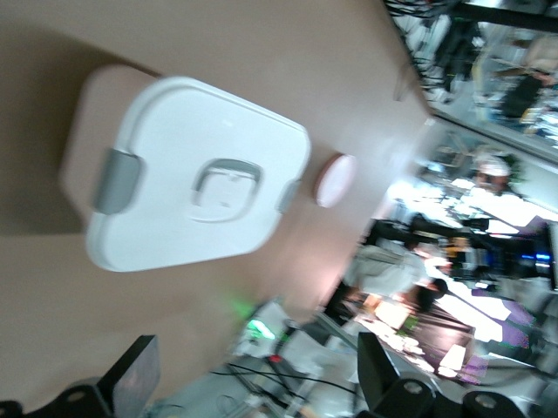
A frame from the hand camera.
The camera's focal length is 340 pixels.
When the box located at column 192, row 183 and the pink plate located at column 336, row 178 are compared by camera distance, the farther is the pink plate.
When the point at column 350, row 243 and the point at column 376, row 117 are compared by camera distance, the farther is the point at column 350, row 243.
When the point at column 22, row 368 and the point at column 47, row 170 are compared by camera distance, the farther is the point at column 22, row 368.
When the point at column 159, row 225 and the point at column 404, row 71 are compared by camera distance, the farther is the point at column 404, row 71.
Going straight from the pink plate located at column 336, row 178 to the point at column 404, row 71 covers 42.2 centimetres.
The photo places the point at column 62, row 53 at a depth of 37.2 centimetres.
